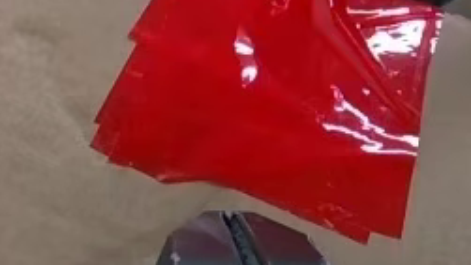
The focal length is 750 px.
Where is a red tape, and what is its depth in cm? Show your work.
Location: (269, 83)
Opposite edges: (133, 37), (418, 124)
Span in pixels = √((418 − 133)² + (124 − 37)²) = 298 px
True span ≈ 4.8 cm
Distance from the camera = focal length × true span ÷ span in pixels = 750 × 4.8 ÷ 298 = 12.1 cm
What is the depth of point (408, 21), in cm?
12.8
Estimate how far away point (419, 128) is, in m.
0.12
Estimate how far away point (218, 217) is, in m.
0.10
